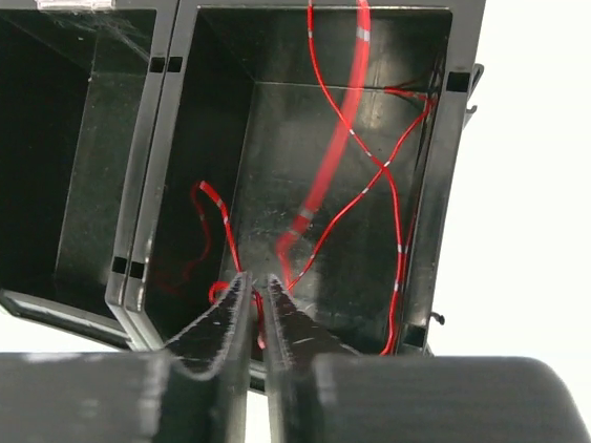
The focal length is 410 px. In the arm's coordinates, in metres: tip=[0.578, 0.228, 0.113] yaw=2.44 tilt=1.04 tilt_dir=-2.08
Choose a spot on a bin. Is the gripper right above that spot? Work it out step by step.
Bin: pixel (155, 157)
Where the gripper would land: (306, 280)
Gap right in the image ≈ -0.047 m
Gap up in the image ≈ 0.052 m
Image right, in the arm's axes = (cos(yaw), sin(yaw)) = (cos(2.44), sin(2.44)) = (-0.764, 0.645)
Image up, in the arm's axes = (-sin(yaw), cos(yaw)) = (-0.645, -0.764)
Move = gap right · image right + gap up · image up = -0.047 · (-0.764, 0.645) + 0.052 · (-0.645, -0.764) = (0.002, -0.070) m
New position = tip + move = (0.578, 0.228) + (0.002, -0.070) = (0.580, 0.158) m
Distance to move = √(0.002² + (-0.070)²) = 0.070 m
Lined up (within 0.02 m)? 0.070 ≥ 0.02, so no
